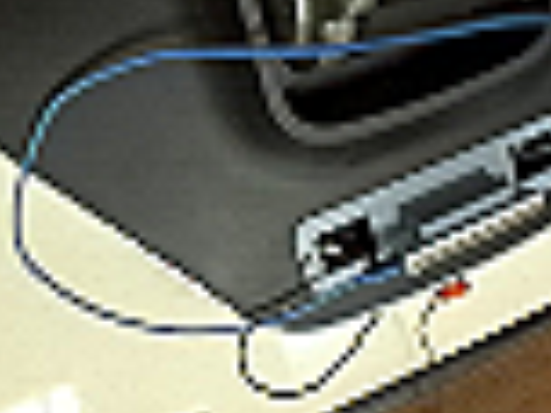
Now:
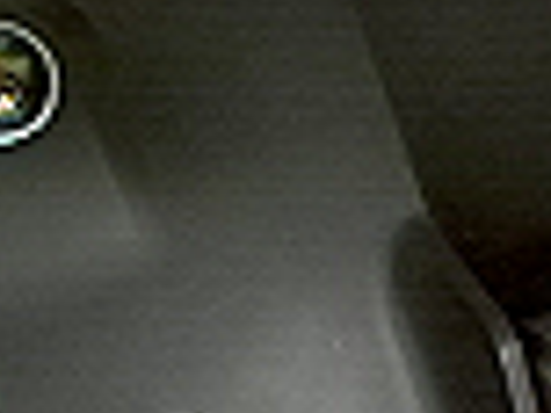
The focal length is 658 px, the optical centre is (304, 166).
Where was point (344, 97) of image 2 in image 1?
out of view
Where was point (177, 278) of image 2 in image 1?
out of view
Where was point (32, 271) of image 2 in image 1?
out of view
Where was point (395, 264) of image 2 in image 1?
out of view
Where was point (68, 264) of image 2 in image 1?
out of view
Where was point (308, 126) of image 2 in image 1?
out of view
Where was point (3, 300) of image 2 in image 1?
out of view
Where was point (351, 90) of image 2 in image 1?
out of view
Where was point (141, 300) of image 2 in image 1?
out of view
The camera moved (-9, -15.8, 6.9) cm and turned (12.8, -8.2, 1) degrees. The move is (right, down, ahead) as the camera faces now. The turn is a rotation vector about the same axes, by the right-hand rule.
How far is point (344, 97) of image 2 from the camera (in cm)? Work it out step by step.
Same point in image 1: out of view, so can't triangulate
Estimated depth ≈ 32.5 cm
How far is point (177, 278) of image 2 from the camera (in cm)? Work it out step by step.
Same point in image 1: out of view, so can't triangulate
Estimated depth ≈ 31.0 cm
